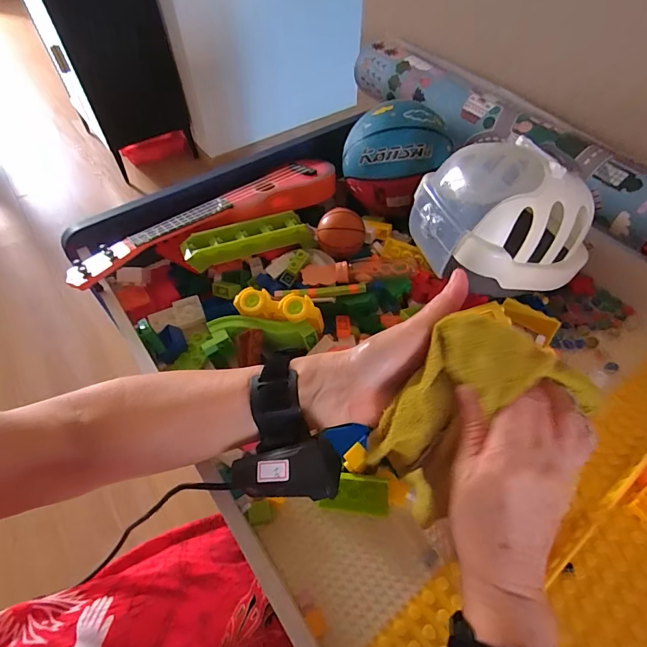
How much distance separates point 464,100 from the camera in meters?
0.552

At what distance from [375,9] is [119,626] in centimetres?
118.4

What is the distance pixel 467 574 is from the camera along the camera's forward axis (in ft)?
0.747

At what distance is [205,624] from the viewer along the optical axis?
41.1 cm

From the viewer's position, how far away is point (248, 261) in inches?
20.16

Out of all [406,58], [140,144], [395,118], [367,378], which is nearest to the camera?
[367,378]

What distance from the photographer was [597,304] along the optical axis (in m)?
0.513

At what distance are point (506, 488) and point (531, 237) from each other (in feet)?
0.865

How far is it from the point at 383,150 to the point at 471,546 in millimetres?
424

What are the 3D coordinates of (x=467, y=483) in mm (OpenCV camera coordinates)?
(86, 96, 234)

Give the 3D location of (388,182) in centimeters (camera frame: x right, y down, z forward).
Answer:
(8.4, -18.0, 50.1)

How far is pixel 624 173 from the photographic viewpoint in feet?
1.472

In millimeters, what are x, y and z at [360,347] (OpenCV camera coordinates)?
(27, 17, 285)

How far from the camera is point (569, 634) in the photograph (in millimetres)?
299

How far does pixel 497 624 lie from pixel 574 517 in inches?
7.87

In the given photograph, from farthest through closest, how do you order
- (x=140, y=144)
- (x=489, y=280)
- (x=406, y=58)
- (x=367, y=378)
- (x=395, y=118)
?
(x=140, y=144) → (x=406, y=58) → (x=395, y=118) → (x=489, y=280) → (x=367, y=378)

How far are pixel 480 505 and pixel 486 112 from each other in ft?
1.697

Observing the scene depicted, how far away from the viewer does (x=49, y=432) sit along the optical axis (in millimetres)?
263

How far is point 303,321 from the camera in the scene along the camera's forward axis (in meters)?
0.424

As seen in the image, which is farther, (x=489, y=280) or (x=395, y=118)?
(x=395, y=118)

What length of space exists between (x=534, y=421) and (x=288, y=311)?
243 millimetres

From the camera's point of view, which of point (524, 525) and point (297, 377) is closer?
point (524, 525)

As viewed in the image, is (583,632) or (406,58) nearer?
(583,632)
